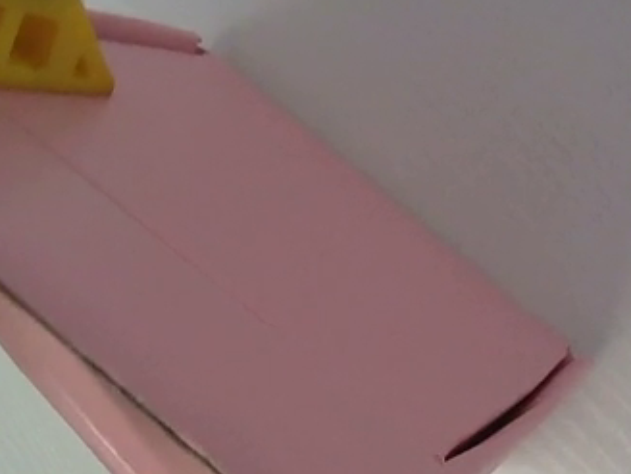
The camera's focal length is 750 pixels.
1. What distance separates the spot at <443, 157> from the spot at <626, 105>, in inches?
1.9 in
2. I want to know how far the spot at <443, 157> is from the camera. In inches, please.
8.0 in
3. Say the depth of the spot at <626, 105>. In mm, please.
181 mm
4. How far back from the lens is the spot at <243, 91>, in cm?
22.2 cm
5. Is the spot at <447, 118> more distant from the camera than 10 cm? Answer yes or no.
yes
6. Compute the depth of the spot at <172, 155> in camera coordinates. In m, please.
0.153 m
